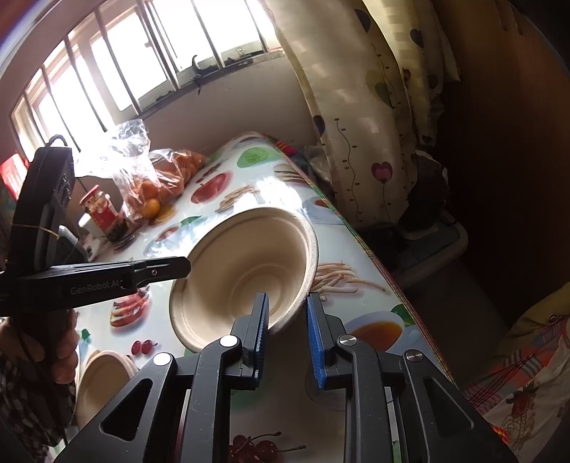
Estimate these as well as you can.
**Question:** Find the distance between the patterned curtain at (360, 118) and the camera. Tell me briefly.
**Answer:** That's 330 mm.

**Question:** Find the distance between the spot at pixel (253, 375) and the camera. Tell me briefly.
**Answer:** That's 67 mm.

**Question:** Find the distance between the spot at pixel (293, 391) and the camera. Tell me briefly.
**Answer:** That's 128 mm.

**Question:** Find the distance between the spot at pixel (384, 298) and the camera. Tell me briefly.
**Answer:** That's 154 mm.

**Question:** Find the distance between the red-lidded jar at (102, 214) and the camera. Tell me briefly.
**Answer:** That's 360 mm.

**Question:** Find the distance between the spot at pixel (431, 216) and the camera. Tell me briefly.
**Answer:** That's 503 mm.

